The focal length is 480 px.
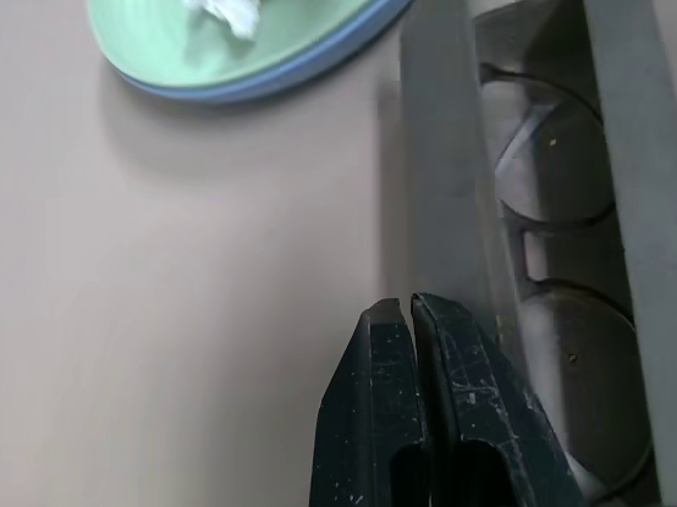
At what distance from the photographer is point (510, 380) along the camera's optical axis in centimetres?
6.9

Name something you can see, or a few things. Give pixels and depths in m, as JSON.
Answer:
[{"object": "light blue plate", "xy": [273, 80], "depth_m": 0.181}]

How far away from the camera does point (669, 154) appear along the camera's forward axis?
0.093m

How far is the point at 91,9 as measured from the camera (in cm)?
22.6

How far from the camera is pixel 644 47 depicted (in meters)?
0.103

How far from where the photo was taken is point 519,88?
130 millimetres

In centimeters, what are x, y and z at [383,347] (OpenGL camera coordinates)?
(0.7, -1.5, -7.6)

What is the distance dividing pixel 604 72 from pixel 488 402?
0.081 meters

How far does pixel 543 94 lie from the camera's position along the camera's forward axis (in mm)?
127

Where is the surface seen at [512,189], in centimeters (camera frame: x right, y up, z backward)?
(4.5, 1.6, -12.2)

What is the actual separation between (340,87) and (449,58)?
7.2 cm

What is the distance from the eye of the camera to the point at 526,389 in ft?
0.222

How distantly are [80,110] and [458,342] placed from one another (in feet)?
0.825

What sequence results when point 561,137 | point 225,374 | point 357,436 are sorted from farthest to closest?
1. point 225,374
2. point 561,137
3. point 357,436

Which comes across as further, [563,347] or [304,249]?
[304,249]

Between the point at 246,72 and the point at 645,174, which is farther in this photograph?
the point at 246,72

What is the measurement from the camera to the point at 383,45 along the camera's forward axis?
17.9 centimetres
